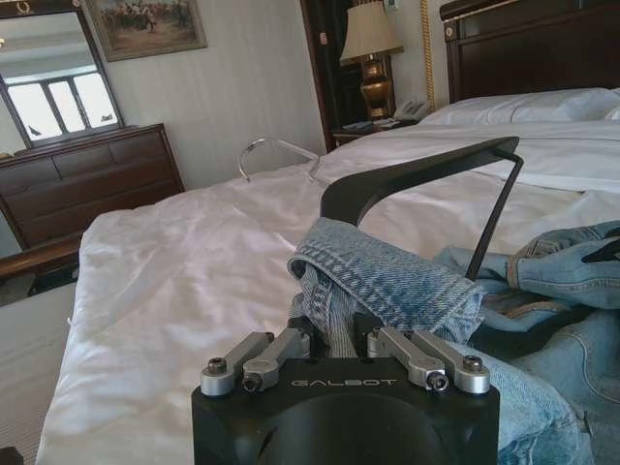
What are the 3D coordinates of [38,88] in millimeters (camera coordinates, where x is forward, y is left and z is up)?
(2696, 1938, 1069)

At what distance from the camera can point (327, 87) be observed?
3.63 m

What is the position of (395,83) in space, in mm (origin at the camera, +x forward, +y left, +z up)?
(2695, -605, 1098)

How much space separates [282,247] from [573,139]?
0.80 m

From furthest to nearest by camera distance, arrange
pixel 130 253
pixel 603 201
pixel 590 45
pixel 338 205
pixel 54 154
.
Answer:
pixel 54 154 > pixel 590 45 > pixel 130 253 > pixel 603 201 > pixel 338 205

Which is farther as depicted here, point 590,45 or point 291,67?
point 291,67

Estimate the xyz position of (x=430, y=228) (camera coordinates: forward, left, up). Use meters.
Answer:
(0.798, -0.252, 0.022)

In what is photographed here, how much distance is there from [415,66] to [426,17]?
0.958ft

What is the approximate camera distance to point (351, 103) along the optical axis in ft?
11.98

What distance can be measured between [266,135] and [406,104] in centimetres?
155.9

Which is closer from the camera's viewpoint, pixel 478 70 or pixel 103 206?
pixel 478 70

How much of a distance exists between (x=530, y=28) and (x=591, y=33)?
276 mm

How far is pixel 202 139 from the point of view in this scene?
3350 mm

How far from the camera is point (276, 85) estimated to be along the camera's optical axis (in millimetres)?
3530

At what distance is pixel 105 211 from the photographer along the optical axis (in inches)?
107.25

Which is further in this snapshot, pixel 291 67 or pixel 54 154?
pixel 291 67

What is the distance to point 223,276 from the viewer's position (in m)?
0.75

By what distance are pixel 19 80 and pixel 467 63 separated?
9.673 ft

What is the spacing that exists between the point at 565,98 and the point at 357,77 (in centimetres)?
232.7

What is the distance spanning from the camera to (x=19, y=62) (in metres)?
2.61

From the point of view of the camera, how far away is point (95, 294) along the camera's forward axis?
2.605 ft

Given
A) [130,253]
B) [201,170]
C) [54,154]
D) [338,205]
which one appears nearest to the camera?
[338,205]

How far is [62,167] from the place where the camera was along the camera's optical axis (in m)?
2.53
